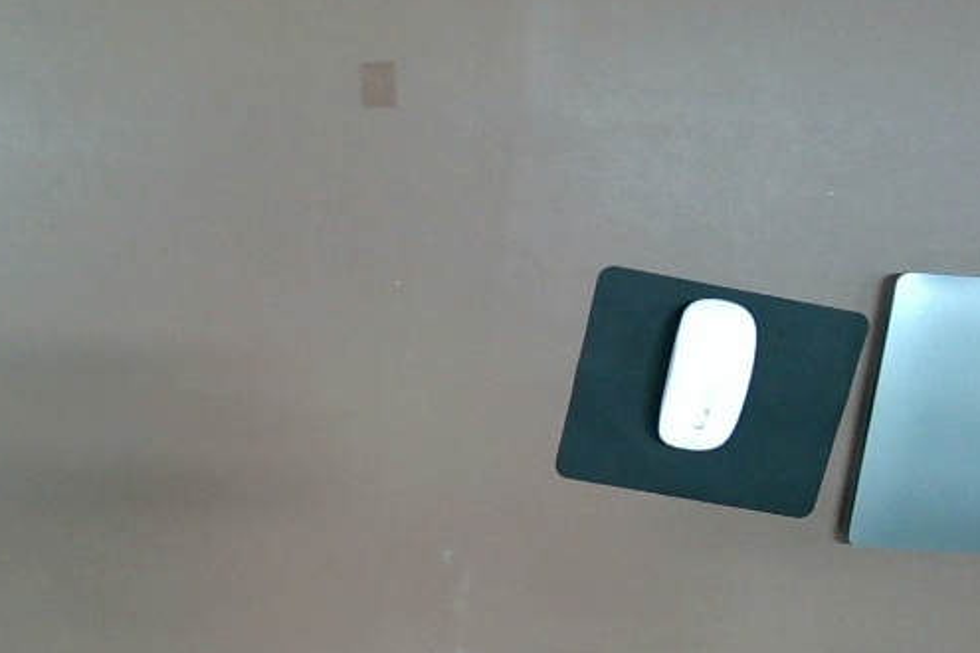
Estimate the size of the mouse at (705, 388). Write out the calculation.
Real span: about 11.1 cm
Opposite edges: (691, 449), (726, 301)
Span in the image = sqrt((726 - 691)^2 + (449 - 301)^2) = 152 px
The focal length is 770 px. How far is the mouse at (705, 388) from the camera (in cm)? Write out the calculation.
Distance from the camera = focal length * real span / span in the image = 770 * 11.1 / 152 = 56.2 cm
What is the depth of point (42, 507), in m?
0.590
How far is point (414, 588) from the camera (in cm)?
60.7
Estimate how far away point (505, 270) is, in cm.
55.2
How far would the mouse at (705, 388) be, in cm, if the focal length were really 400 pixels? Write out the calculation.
Distance from the camera = focal length * real span / span in the image = 400 * 11.1 / 152 = 29.2 cm
